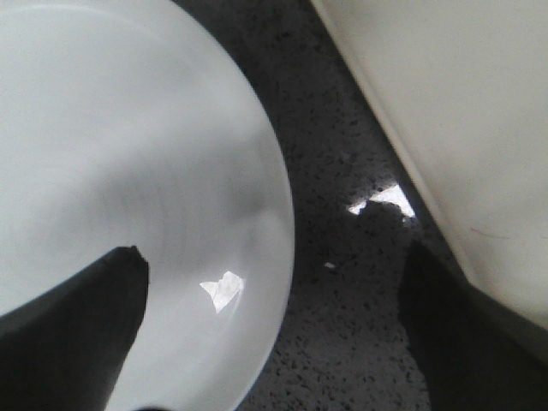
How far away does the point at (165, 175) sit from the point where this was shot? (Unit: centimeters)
15.8cm.
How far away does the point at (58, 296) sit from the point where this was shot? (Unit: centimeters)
7.9cm.
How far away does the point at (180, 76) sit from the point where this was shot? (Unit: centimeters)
15.0cm.
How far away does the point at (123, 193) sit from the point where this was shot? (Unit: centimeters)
15.9cm.
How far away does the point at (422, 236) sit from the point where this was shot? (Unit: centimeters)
15.5cm.
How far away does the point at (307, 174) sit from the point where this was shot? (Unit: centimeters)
15.6cm.
